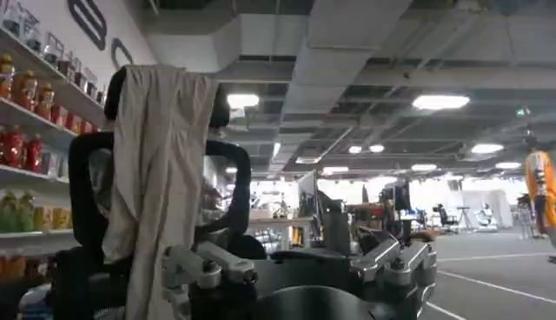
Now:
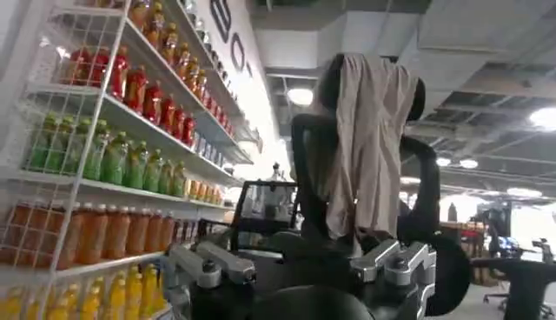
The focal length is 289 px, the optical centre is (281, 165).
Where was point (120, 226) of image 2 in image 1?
out of view
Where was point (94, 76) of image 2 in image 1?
out of view
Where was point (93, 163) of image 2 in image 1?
out of view
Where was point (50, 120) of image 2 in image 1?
out of view
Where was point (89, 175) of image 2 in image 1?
out of view
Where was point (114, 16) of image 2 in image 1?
out of view
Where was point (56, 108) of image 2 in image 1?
out of view
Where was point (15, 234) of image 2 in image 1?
out of view
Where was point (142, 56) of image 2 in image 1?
out of view
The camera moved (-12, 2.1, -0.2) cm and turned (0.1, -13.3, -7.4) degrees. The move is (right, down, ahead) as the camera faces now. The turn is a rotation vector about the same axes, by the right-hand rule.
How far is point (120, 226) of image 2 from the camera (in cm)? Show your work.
In image 1: out of view, so can't triangulate
Depth by eye ≈ 72.9 cm
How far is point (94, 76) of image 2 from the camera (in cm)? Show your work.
In image 1: out of view, so can't triangulate
Depth by eye ≈ 64.3 cm
